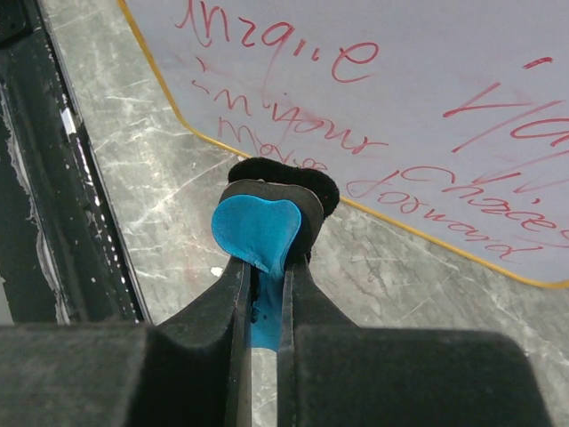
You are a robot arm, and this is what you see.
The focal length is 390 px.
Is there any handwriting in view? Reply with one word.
Yes
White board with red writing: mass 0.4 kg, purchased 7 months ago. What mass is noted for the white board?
The white board's mass is noted as 0.4 kg.
In this picture, how far from the camera is the spot at pixel <223, 24>? In cm, please. Format: JSON
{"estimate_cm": 21.1}
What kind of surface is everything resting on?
A grey, marble-patterned surface
Say which is more distant from the camera: the eraser at <252, 227> or the spot at pixel <16, 401>. Format: JSON
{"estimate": "eraser at <252, 227>"}
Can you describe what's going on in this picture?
A gripper with dark fingers is holding a blue and black object, which looks like a whiteboard eraser. Behind it is a white board with a yellow edge and red handwriting, lying on a grey marbled surface. A black object runs along the left side.
Which of these is closer to the viewer: the spot at pixel <248, 269> or the spot at pixel <470, 31>? Format: JSON
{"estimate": "spot at pixel <248, 269>"}
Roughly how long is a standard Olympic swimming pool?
50 metres
If I'm looking through this camera, how far away is the spot at pixel <263, 394>? In cm, please. Format: JSON
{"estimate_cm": 32.7}
